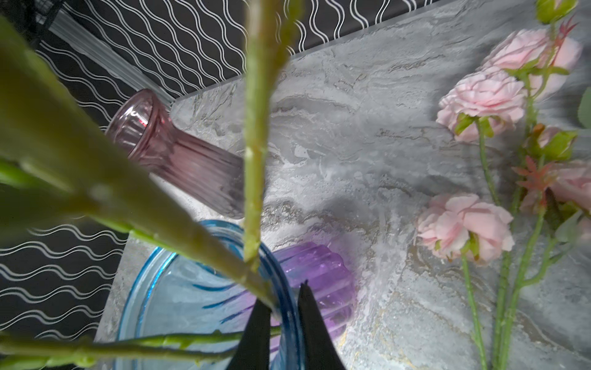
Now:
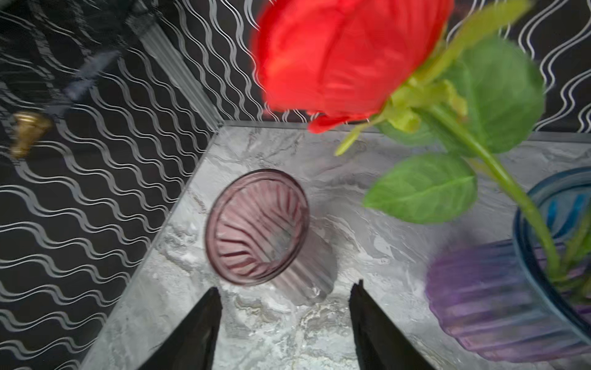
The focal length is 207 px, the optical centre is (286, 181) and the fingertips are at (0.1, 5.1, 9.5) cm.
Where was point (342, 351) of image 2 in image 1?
[274, 241]
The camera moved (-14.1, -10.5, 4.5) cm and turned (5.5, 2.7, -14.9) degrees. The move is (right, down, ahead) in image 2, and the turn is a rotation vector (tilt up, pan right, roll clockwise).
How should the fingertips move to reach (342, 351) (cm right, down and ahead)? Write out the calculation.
In image 1: (274, 241)
Lens distortion: small
Corrected for the turn = (274, 241) rotated by (-5.5, -2.7, 14.9) degrees = (245, 257)
Shift in x = 245 - 342 = -97 px
Pixels from centre = 245 - 286 = -41 px
Depth = (focal length * move right - pixels from centre * move ahead) / shift = (207 * (-14.1) - (-41) * 4.5) / (-97) = (-2918.7 - (-184.5)) / (-97) = -2734.2 / (-97) = 28.2 cm
Right of the camera ~ 7.7 cm
Down from the camera ~ 21.6 cm
From the fingertips = (right, down, depth) - fingertips = (7.7, 21.6, 28.2) - (0.1, 5.1, 9.5) = (7.6, 16.5, 18.7) cm
Would the fingertips close on that exact spot? no
